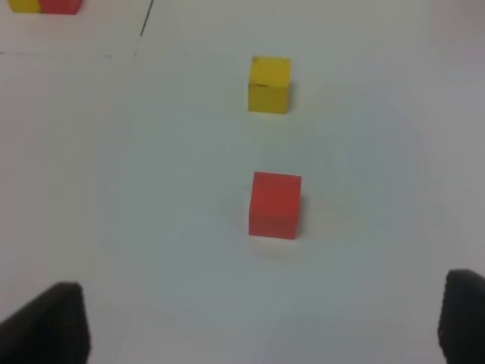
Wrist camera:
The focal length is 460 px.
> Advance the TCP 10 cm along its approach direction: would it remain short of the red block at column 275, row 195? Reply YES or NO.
YES
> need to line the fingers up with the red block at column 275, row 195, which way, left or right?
right
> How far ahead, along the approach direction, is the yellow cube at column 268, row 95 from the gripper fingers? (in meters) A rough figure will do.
0.36
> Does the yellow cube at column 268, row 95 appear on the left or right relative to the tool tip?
right
